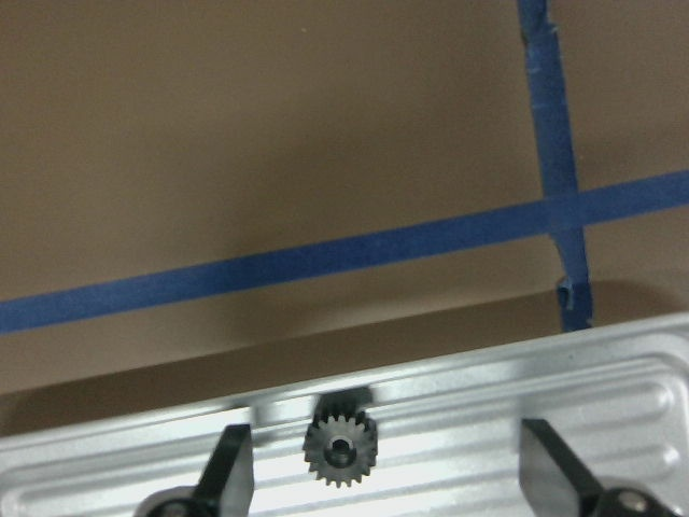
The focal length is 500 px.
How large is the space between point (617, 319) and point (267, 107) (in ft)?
0.398

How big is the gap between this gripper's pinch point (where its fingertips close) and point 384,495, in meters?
0.017

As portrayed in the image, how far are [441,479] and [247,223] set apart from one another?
0.326 feet

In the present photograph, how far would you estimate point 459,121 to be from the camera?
14.4cm

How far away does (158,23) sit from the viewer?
14.3 cm

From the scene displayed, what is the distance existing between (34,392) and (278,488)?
0.083m

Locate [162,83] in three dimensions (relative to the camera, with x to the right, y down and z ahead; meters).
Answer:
(-0.054, -0.051, 0.145)

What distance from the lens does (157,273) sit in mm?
153

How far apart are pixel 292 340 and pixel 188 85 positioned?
0.081m

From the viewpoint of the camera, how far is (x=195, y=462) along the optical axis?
15.7 centimetres

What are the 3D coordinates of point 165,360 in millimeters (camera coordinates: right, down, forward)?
(-57, 32, 156)

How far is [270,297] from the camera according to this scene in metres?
0.152

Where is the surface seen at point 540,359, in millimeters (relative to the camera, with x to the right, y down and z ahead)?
(57, 30, 148)

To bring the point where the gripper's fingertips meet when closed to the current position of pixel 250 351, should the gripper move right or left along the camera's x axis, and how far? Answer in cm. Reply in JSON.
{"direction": "left", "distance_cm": 4.2}

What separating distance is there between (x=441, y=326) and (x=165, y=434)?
0.092 m

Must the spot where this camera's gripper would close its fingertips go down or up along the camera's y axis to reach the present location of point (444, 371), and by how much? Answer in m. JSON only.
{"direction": "up", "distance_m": 0.024}

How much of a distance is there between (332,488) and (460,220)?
0.093m

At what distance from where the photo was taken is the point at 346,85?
0.144 m

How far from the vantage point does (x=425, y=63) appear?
0.142 metres

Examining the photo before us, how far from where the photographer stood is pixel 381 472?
156 millimetres

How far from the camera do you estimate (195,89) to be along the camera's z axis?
145 millimetres

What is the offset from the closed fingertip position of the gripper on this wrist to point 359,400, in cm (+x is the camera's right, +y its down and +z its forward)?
(-0.8, -1.5, -0.9)
